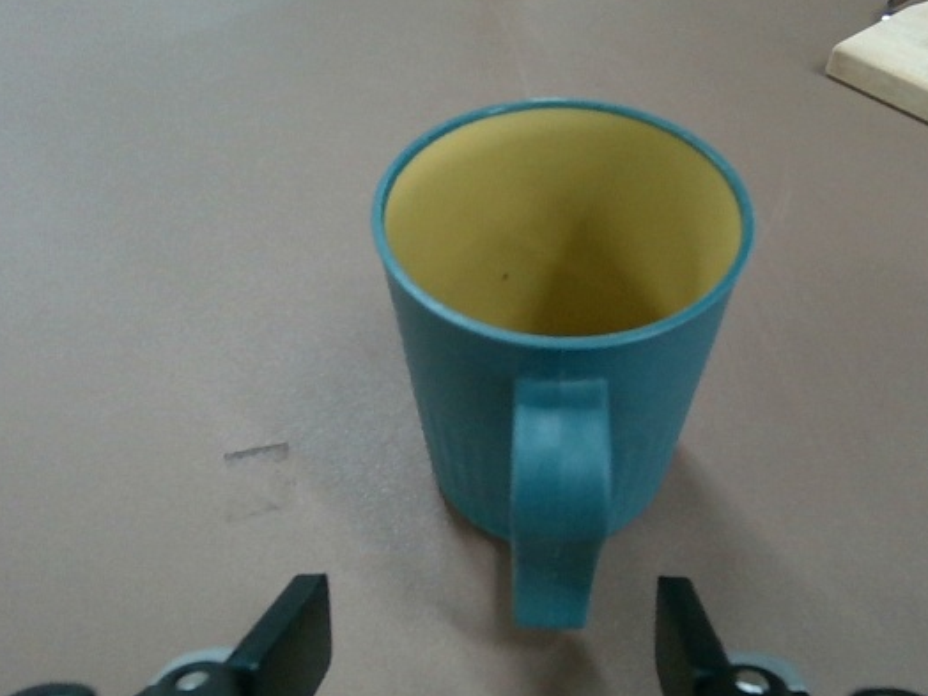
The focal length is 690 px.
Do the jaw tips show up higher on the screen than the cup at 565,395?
No.
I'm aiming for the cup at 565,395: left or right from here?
Right, no doubt.
